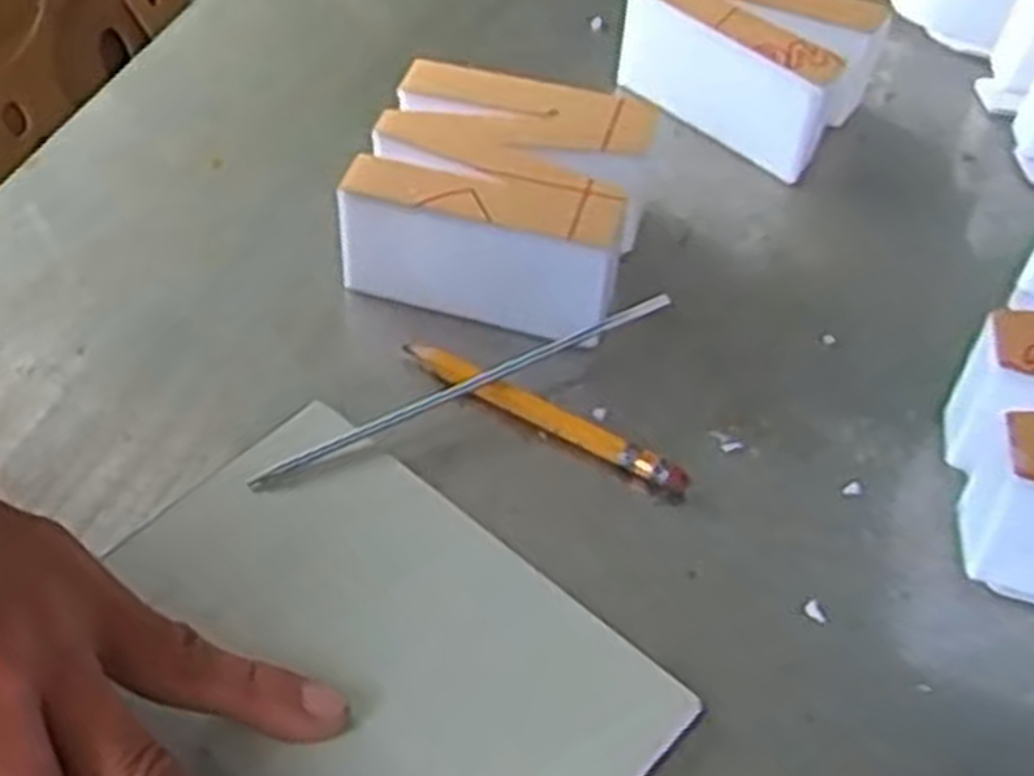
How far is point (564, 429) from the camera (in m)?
0.351
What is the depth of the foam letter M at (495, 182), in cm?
38.8
